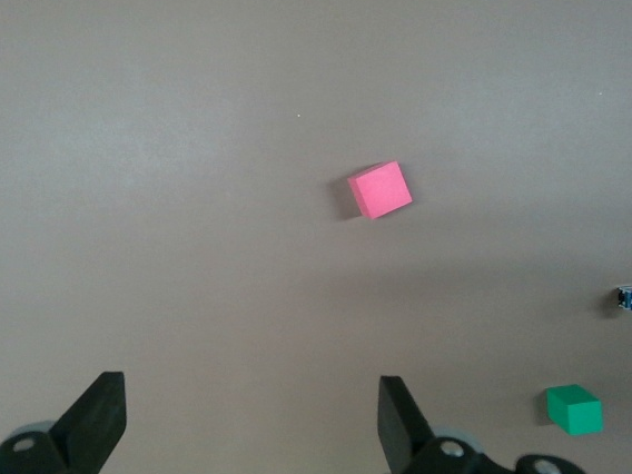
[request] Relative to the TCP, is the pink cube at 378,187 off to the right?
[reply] yes
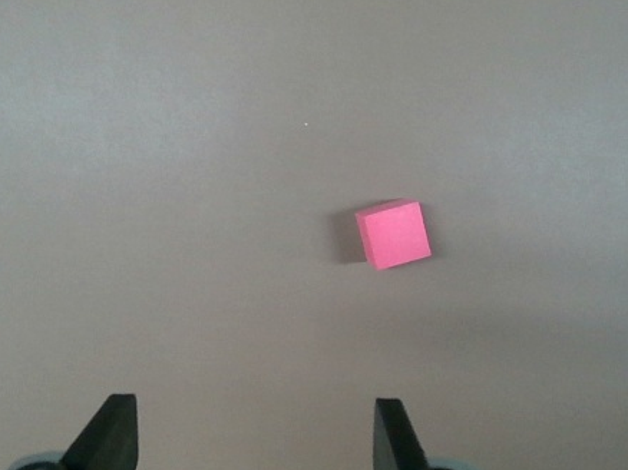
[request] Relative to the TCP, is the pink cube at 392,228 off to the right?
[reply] yes
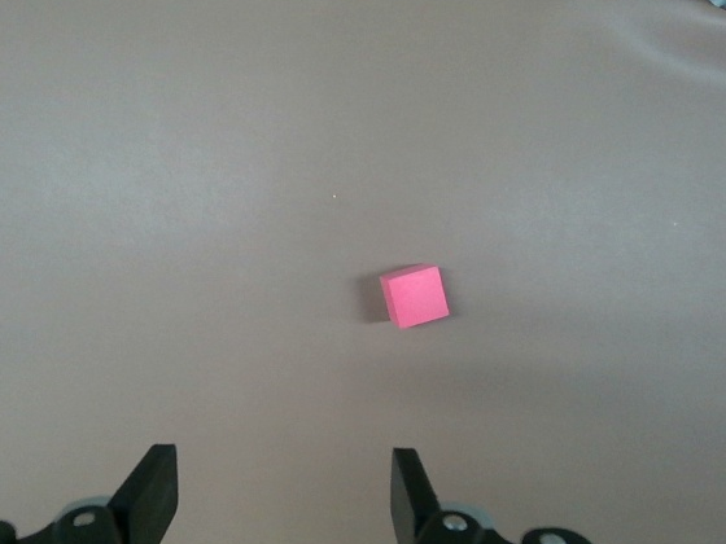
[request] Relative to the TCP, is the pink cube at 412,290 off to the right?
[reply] yes
